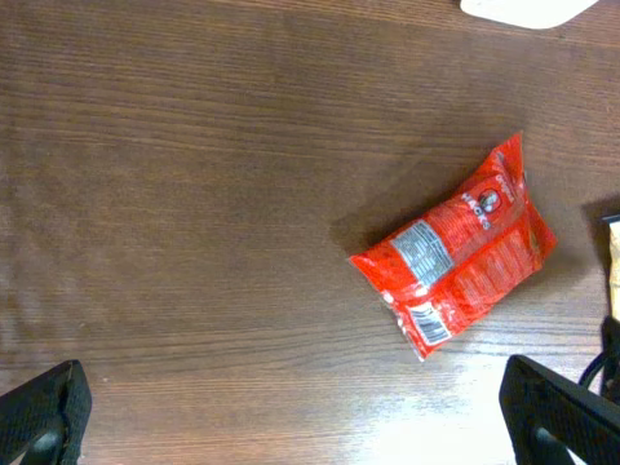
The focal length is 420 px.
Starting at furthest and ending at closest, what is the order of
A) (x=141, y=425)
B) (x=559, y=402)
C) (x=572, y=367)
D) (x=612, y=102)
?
(x=572, y=367), (x=612, y=102), (x=141, y=425), (x=559, y=402)

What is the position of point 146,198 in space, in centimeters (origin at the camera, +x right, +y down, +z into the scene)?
(-11.9, -2.5, 30.2)

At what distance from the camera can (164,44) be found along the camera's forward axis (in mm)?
292

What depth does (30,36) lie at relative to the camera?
274mm

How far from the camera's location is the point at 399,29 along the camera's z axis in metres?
0.33

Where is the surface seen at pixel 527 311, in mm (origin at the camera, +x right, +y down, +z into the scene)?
(195, 72, 380)

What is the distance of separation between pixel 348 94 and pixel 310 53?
0.04m

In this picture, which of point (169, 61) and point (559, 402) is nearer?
point (559, 402)

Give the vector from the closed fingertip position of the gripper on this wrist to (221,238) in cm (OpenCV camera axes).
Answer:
(-6.4, -3.0, 22.1)

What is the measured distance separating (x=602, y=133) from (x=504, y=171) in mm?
122

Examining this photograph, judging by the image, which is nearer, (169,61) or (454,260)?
(169,61)

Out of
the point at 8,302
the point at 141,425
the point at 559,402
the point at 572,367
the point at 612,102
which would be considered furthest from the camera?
the point at 572,367

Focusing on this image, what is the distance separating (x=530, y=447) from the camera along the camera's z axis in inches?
3.26

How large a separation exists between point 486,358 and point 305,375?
165 millimetres

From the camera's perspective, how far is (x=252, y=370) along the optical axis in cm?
33.3

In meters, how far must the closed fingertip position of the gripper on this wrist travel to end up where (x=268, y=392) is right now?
0.26

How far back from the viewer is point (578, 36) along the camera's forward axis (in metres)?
0.36

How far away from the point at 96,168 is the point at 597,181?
418 millimetres

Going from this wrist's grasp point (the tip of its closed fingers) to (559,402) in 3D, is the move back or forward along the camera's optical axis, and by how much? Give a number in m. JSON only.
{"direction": "back", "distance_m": 0.021}

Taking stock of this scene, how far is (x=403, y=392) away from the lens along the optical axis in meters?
0.36

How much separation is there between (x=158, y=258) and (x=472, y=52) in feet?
0.97

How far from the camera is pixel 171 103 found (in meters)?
0.30

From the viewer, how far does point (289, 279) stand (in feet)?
1.09

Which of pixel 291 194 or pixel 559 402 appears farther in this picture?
pixel 291 194

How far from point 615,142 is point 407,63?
20.9cm

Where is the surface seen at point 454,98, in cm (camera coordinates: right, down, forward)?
(11.6, -10.8, 34.1)

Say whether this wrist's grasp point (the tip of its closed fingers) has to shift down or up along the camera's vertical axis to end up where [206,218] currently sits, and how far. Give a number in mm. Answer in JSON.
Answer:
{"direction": "up", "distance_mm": 44}
